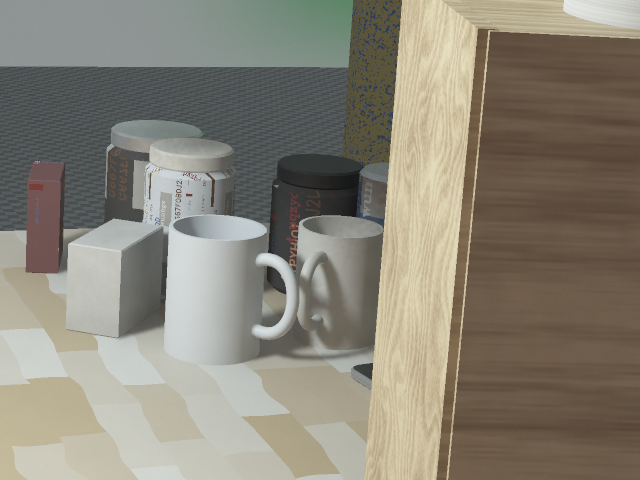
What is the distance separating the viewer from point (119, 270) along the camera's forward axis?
4.483 feet

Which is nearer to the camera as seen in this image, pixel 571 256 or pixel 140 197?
pixel 571 256

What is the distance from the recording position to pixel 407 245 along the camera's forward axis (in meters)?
0.924

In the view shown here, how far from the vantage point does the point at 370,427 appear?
40.39 inches

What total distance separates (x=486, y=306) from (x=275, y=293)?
73.5 cm

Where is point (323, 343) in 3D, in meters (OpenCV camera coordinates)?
(0.003, 0.083, 1.391)

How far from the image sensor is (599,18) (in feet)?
2.675

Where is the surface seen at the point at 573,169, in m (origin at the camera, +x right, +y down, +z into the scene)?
(0.115, -0.032, 0.788)

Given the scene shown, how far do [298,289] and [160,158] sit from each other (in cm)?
19.9

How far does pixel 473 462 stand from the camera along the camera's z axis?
822mm

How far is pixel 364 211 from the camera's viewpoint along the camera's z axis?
1471mm

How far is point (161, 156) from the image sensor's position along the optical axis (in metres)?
1.445

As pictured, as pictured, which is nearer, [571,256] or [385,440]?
[571,256]

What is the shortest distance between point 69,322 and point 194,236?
12.3 cm

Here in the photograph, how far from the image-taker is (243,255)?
52.00 inches

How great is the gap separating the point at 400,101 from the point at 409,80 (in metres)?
0.028

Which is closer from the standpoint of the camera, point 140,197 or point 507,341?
point 507,341

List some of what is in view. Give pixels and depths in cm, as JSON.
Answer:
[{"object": "mug", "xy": [338, 281], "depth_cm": 137.6}, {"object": "box", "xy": [45, 217], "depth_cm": 152.4}]
